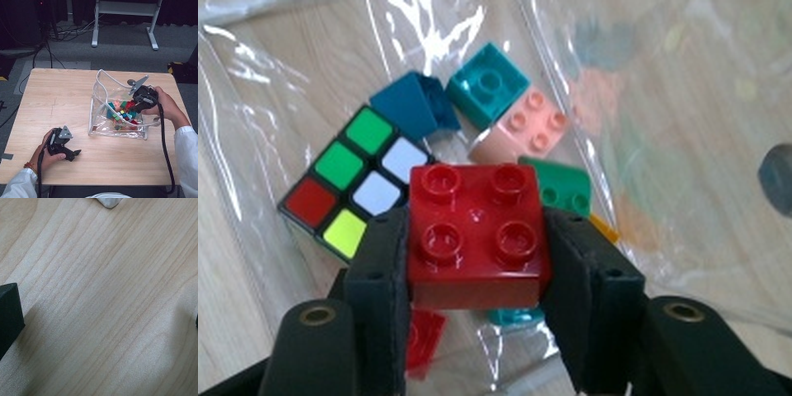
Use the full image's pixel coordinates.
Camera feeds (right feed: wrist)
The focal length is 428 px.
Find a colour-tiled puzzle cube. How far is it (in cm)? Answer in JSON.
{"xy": [354, 176], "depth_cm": 16.8}
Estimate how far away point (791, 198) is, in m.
0.281
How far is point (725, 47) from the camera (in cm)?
28.7
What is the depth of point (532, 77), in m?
0.254
